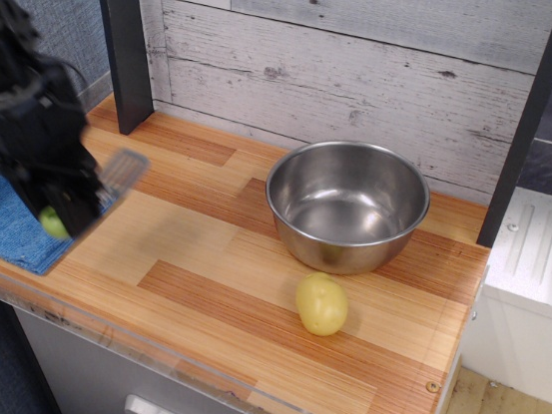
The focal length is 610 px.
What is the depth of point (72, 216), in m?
0.39
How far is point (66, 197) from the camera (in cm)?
37.6
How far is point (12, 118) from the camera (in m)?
0.34
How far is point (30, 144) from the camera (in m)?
0.36
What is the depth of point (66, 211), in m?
0.39
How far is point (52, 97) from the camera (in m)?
0.36
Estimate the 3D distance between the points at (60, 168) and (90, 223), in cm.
6.3
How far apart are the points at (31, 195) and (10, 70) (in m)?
0.10
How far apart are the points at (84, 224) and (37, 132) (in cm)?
7.6
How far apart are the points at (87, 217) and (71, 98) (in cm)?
8.2
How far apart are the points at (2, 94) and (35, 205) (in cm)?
9.4
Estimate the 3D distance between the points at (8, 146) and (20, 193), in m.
0.04
